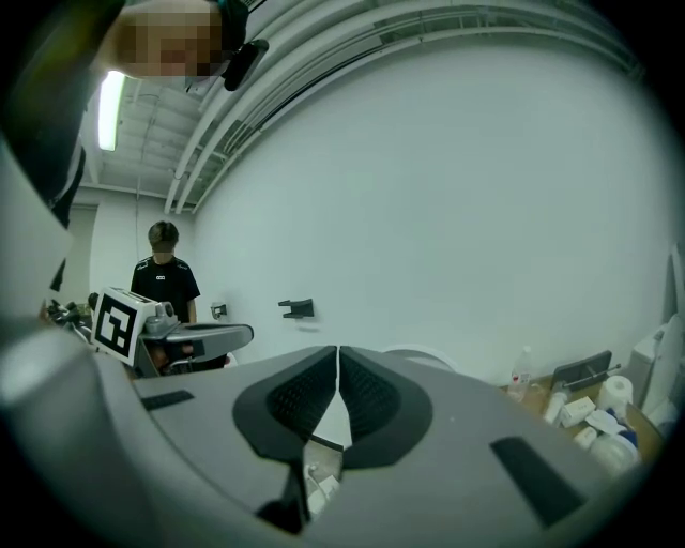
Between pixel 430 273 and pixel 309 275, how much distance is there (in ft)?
1.817

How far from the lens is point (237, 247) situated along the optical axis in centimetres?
119.7

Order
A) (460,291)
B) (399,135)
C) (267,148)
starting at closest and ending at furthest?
(460,291) < (399,135) < (267,148)

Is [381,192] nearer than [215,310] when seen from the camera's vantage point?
Yes

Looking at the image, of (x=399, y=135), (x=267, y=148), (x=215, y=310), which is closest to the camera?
(x=399, y=135)

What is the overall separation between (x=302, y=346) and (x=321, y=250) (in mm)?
540

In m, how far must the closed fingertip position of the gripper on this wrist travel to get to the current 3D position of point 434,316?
0.562

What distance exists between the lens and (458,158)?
471mm

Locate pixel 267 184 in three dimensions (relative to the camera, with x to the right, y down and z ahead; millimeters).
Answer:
(-523, -602, 1005)

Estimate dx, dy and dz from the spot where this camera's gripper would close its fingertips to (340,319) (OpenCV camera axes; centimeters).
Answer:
(0.4, 17.4, 61.8)

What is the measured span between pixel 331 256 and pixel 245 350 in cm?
114.5

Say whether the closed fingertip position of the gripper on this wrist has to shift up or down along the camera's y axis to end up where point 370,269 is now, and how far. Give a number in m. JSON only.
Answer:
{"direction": "up", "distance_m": 0.057}

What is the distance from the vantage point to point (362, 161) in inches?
26.17

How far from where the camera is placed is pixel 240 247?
1.166 m

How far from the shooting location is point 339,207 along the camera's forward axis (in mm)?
724

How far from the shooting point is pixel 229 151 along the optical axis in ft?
3.905

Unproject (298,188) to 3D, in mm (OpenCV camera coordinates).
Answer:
(-249, -466, 856)

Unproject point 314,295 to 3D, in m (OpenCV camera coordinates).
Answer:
(-0.137, 0.130, 0.800)

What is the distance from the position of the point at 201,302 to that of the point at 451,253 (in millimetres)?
2492

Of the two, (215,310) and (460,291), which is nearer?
(460,291)

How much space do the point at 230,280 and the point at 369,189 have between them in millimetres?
1320

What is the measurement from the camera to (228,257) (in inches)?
50.05

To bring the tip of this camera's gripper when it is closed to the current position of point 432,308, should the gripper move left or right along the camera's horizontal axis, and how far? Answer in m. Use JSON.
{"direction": "right", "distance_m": 0.341}

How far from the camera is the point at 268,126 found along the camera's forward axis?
97.2 cm

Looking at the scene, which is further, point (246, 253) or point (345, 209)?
point (246, 253)

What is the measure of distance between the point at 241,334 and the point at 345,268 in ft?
1.865

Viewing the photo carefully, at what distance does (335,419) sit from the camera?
2.427 ft
